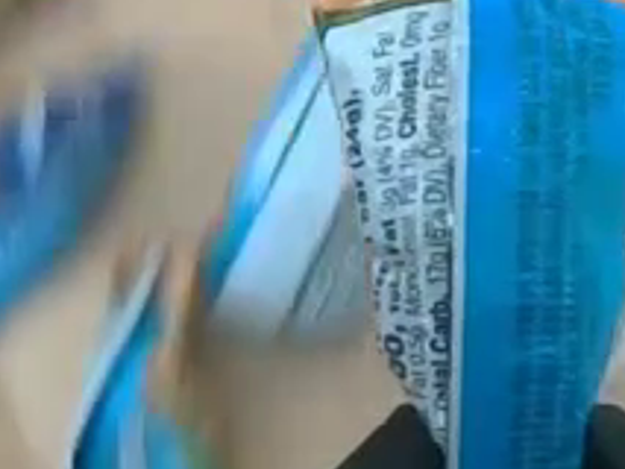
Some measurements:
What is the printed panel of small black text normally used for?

giving nutrition information

For this image, determine the depth of the surface at [206, 241]. (in cm) No need to be exact. Answer in JSON.

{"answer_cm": 19}

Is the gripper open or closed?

partly open

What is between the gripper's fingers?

a blue and white wrapper

How far back from the lens is the surface at [602, 189] in cm? No need to be exact. Answer in JSON.

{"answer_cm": 9}

